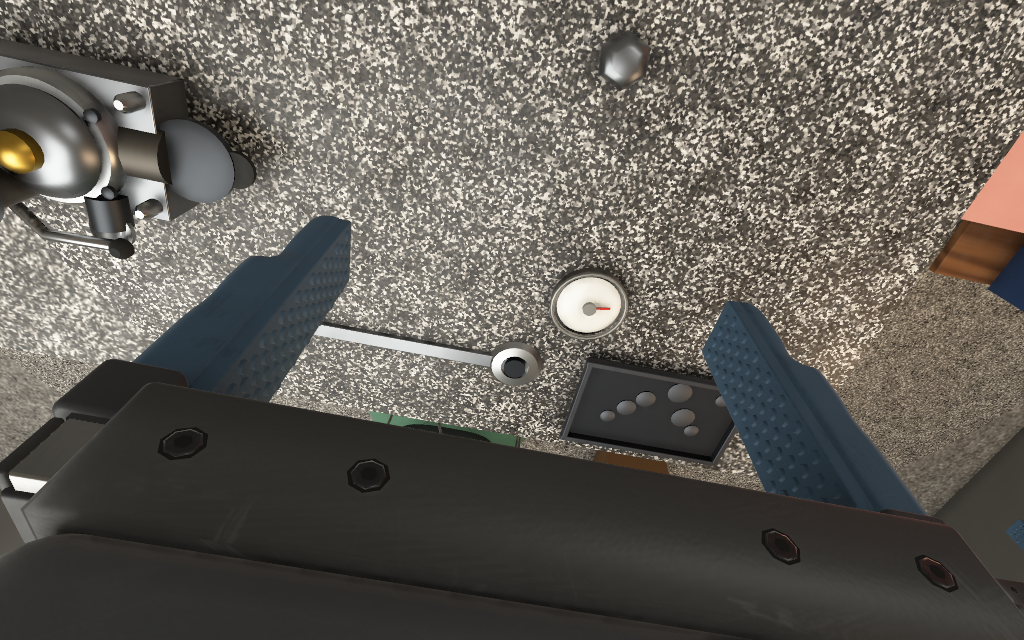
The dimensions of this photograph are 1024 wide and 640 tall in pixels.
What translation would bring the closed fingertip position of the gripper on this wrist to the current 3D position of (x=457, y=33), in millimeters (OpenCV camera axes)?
(-58, -255, 317)

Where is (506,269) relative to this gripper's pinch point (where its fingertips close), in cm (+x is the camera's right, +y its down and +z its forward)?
(-1.4, -5.0, 44.3)

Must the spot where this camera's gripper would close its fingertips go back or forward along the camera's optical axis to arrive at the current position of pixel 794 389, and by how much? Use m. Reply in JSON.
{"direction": "back", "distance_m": 0.035}

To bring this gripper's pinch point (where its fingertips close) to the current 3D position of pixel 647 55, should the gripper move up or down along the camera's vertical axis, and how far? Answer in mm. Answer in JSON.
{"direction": "up", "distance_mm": 231}

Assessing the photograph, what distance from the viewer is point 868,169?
20.61 inches

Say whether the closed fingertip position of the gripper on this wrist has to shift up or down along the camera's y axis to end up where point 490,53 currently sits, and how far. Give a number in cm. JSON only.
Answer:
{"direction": "up", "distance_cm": 24.1}

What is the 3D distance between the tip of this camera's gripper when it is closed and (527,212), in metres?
0.420

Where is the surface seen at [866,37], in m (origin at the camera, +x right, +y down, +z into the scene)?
(0.322, -0.256, 0.462)

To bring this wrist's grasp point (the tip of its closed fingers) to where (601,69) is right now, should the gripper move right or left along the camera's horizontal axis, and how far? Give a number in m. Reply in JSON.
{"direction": "right", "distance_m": 0.075}

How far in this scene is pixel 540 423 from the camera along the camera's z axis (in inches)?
28.43

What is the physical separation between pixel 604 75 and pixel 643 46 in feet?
0.133

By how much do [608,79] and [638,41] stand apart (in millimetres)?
39

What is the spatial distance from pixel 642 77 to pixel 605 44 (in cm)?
4.5

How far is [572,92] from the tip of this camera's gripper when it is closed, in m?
0.404

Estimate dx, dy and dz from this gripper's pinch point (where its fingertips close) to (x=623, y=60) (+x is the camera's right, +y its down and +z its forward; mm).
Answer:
(94, -226, 309)

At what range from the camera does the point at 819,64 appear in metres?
0.474

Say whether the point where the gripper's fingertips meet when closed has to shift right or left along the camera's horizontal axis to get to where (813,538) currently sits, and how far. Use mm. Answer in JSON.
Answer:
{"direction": "right", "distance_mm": 31}

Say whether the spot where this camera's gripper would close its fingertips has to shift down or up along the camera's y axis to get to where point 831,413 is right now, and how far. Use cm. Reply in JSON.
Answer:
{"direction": "down", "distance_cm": 2.9}

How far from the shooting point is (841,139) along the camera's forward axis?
20.03 inches

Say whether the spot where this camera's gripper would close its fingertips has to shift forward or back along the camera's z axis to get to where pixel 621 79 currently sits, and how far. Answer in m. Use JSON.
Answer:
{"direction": "forward", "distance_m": 0.318}
